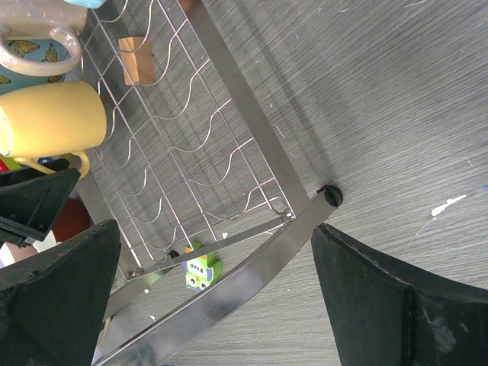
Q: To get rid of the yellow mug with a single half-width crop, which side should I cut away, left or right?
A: left
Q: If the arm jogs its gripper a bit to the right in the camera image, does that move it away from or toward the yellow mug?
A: away from
